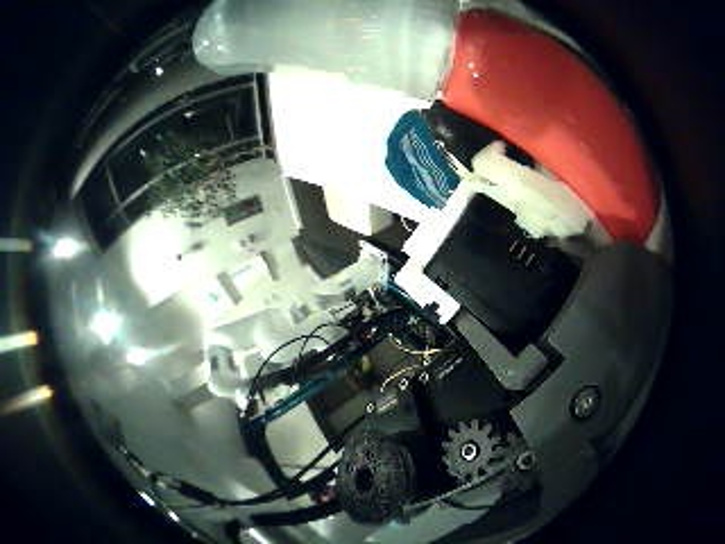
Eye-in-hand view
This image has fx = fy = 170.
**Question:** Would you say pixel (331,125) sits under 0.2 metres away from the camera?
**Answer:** nope

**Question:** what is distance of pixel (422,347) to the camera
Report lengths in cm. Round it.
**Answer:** 80 centimetres

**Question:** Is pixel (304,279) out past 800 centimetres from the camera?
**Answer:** nope

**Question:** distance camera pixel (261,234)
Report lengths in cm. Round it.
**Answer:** 306 centimetres

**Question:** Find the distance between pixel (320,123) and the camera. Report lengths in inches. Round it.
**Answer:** 23 inches

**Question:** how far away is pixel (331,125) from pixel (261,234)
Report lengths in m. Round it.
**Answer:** 3.12 metres

